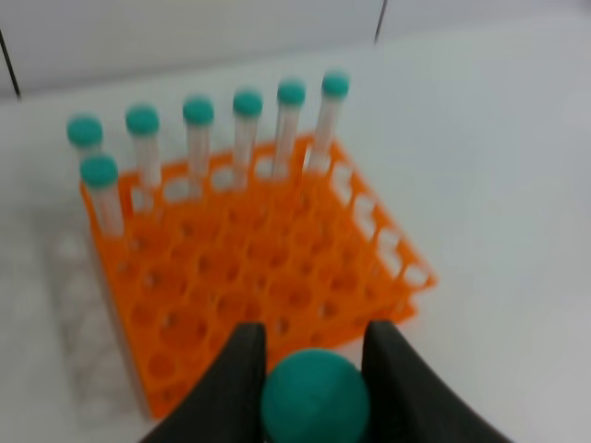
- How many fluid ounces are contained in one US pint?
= 16 fluid ounces
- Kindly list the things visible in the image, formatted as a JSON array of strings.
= ["orange rack", "clear tubes with teal caps", "dark gripper fingers", "pale surface"]
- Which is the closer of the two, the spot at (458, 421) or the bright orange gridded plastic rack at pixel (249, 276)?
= spot at (458, 421)
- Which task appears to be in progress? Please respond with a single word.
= Racking
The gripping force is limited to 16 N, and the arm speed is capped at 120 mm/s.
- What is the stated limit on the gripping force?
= 16 N
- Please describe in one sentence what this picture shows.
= A dark gripper holds a teal-capped object in front of an orange rack in which several clear tubes with teal caps stand along the edges, on a pale surface.
